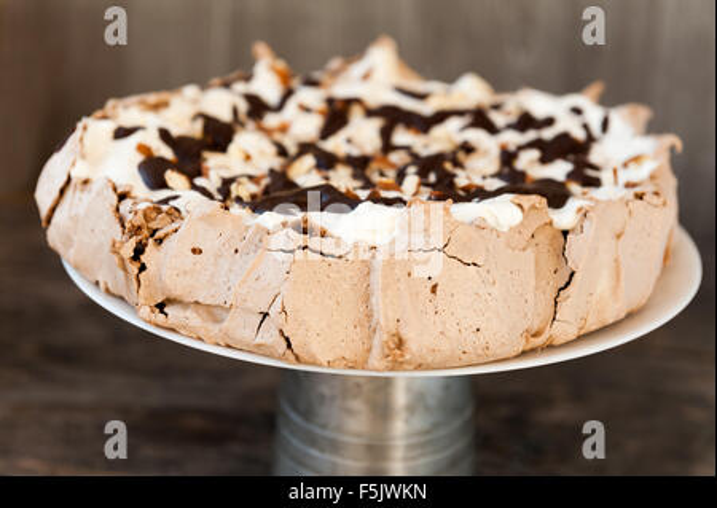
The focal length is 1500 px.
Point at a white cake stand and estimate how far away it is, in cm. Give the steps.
Pixel: (408, 400)
Edges: (107, 309), (685, 304)
Span in pixels = √((685 − 107)² + (309 − 304)²) = 578 px
Real span ≈ 23.7 cm
Distance from the camera = focal length × real span / span in pixels = 1500 × 23.7 / 578 = 61.5 cm
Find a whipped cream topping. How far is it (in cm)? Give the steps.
Pixel: (364, 148)
Edges: (86, 139), (650, 153)
Span in pixels = √((650 − 86)² + (153 − 139)²) = 564 px
Real span ≈ 24.8 cm
Distance from the camera = focal length × real span / span in pixels = 1500 × 24.8 / 564 = 66.0 cm
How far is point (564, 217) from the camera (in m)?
0.562
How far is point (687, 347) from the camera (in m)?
0.821
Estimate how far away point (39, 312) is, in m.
0.827
